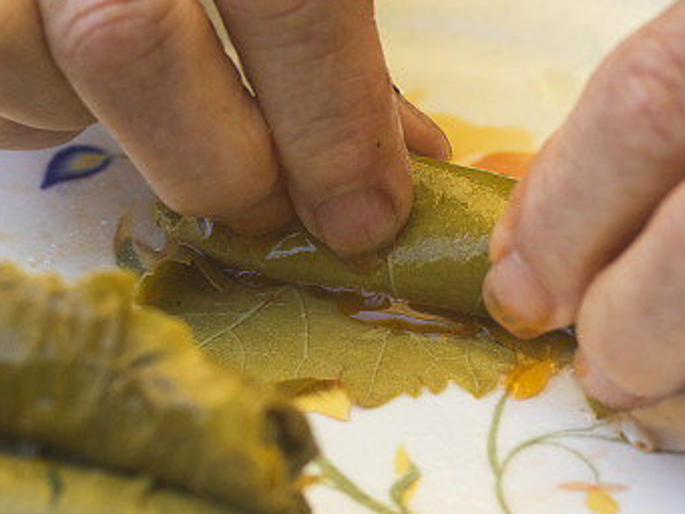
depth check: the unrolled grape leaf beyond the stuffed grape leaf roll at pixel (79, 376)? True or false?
true
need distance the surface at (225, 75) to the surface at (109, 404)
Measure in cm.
6.6 centimetres
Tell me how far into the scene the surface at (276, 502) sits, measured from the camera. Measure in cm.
Its depth is about 27.7 centimetres.
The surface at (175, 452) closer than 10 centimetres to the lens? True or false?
false
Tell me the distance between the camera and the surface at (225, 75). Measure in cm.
Roughly 32.9 centimetres.
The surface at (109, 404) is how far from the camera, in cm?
Depth: 28.3 centimetres.
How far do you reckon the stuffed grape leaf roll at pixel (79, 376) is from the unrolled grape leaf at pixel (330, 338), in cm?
Straight line: 7.3 centimetres.
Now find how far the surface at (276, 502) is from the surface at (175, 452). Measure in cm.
My estimate is 1.5 centimetres.
